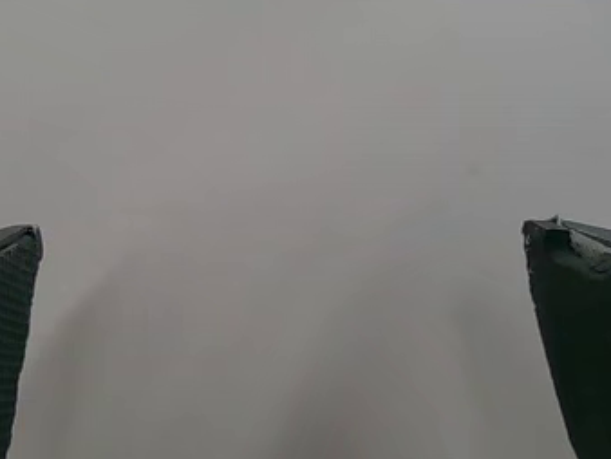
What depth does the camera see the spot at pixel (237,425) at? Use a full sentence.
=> The distance between the lens and the spot at pixel (237,425) is 0.130 metres.
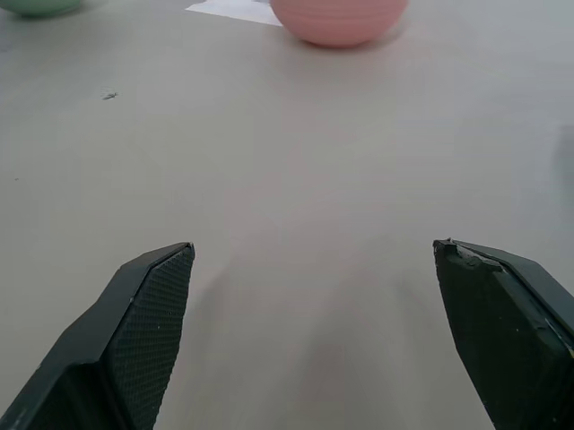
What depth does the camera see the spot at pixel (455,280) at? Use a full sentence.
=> The distance between the lens and the spot at pixel (455,280) is 0.089 metres.
